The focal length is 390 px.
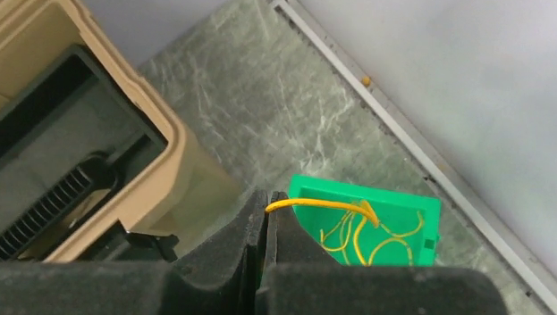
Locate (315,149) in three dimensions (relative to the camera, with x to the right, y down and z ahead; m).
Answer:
(0.039, -0.009, 0.415)

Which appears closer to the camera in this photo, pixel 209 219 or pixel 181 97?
pixel 209 219

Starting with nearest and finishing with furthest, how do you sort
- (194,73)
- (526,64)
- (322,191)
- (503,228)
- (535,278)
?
1. (526,64)
2. (322,191)
3. (535,278)
4. (503,228)
5. (194,73)

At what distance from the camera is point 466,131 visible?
323 millimetres

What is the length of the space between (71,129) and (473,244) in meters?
0.42

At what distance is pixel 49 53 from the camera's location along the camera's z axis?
37.4 centimetres

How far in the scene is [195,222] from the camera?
376 millimetres

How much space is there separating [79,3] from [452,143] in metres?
0.35

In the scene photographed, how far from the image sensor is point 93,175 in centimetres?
38.6

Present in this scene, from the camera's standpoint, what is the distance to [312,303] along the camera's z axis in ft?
0.10

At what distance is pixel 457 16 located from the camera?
9.00 inches

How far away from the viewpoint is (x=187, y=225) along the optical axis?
36.5 centimetres

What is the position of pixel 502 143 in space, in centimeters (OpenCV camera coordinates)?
(16.5, -1.1, 28.3)

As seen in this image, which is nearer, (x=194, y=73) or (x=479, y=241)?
(x=479, y=241)

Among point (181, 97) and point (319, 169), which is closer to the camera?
point (319, 169)

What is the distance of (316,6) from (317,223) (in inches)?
10.06

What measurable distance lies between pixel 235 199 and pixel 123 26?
24.6 centimetres

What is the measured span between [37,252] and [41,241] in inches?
0.70

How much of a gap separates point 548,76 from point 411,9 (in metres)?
0.11

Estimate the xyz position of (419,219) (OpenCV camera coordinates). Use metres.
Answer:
(0.112, 0.049, 0.307)

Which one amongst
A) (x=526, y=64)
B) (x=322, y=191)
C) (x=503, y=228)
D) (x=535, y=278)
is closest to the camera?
(x=526, y=64)

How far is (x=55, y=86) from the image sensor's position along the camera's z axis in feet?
1.29

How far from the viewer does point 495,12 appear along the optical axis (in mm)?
198
